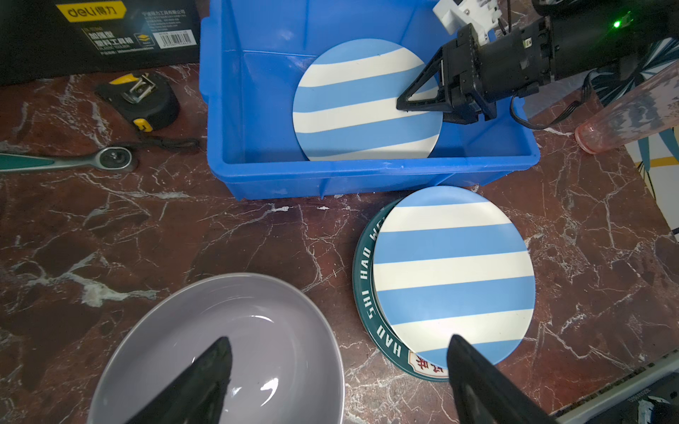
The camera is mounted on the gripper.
<question>I'd like the distance from the camera to the bowl seen at x=265, y=323. A rough figure will do. Reply in plain English.</question>
<answer>The photo places the bowl seen at x=265, y=323 at a depth of 257mm.</answer>
<question>I'd like the distance from the camera to the spot at x=502, y=265. A rough figure will do. Reply in plain English.</question>
<answer>The photo places the spot at x=502, y=265 at a depth of 307mm.</answer>
<question>I'd like the distance from the camera to the spot at x=431, y=340. A rough figure will do. Reply in plain English.</question>
<answer>The photo places the spot at x=431, y=340 at a depth of 276mm.</answer>
<question>I'd like the distance from the camera to the spot at x=248, y=227. A rough figure will do. Reply in plain English.</question>
<answer>The photo places the spot at x=248, y=227 at a depth of 288mm.</answer>
<question>I'd like the distance from the camera to the spot at x=155, y=204. A rough figure will do. Reply in plain English.</question>
<answer>The photo places the spot at x=155, y=204 at a depth of 274mm.</answer>
<question>I'd like the distance from the camera to the spot at x=546, y=138. A rough figure will do. Reply in plain English.</question>
<answer>The photo places the spot at x=546, y=138 at a depth of 442mm.</answer>
<question>For this image, determine the depth of the spot at x=213, y=152. A rough figure will do. Reply in plain English.</question>
<answer>The depth at the spot at x=213, y=152 is 203mm.</answer>
